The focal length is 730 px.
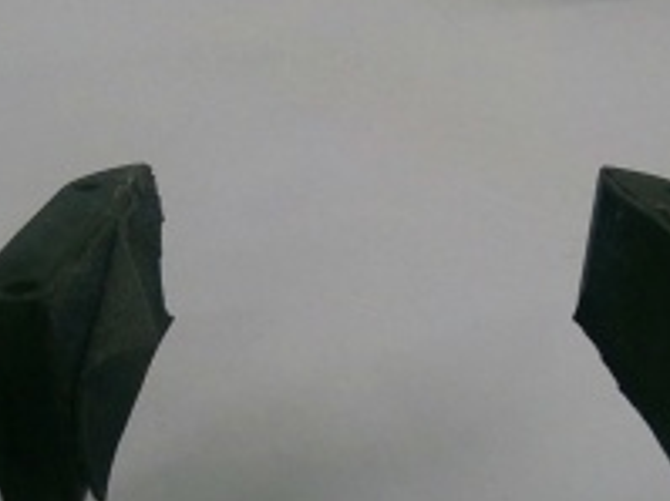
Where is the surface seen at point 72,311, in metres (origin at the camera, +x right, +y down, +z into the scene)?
(-0.028, 0.007, 0.078)

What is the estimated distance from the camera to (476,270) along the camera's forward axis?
0.186 metres

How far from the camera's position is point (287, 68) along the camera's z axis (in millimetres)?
235

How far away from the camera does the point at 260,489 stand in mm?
138

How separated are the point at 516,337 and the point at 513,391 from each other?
0.015 meters

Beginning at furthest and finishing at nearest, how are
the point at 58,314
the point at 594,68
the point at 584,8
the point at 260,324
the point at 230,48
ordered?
the point at 584,8 → the point at 594,68 → the point at 230,48 → the point at 260,324 → the point at 58,314

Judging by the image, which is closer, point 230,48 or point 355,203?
point 355,203

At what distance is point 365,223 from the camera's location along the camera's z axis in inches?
7.54

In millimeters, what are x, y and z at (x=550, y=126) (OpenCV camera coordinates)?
(69, -40, 234)

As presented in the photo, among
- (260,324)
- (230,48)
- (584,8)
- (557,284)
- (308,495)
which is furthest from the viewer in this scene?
(584,8)

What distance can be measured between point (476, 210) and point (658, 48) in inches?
5.21

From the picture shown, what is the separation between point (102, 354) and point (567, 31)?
242 millimetres

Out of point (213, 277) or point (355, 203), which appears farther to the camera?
point (355, 203)

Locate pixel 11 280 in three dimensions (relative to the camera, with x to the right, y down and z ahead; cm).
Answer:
(-3.4, 0.3, 7.6)

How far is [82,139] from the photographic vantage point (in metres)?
0.198

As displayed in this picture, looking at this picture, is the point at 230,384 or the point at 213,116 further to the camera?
the point at 213,116

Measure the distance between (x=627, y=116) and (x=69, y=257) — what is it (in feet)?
0.700

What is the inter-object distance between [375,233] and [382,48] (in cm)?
9.0

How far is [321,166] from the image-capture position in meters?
0.205

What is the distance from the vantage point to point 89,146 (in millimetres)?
197

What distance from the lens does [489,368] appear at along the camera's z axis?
0.543ft

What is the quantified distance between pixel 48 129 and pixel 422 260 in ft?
0.350

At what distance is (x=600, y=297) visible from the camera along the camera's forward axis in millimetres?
107
